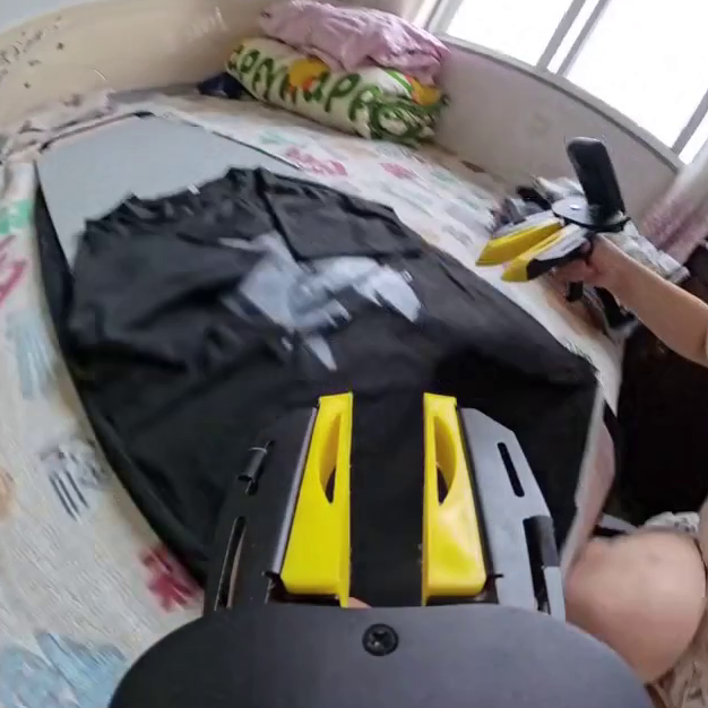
(1) At what distance from the camera does the spot at pixel column 242, row 150 appear? Report lengths in cm.
Solution: 70.7 centimeters.
(2) which is deeper the spot at pixel column 544, row 173 or the spot at pixel column 130, row 325
Solution: The spot at pixel column 544, row 173.
(3) How much distance separates the camera from the spot at pixel column 139, row 187? Report lengths in cm.
Solution: 50.2 centimeters.
(4) Please determine how far apart the spot at pixel column 347, row 338 and the spot at pixel column 139, row 187 are. Report lengths in cm.
Solution: 53.8 centimeters.
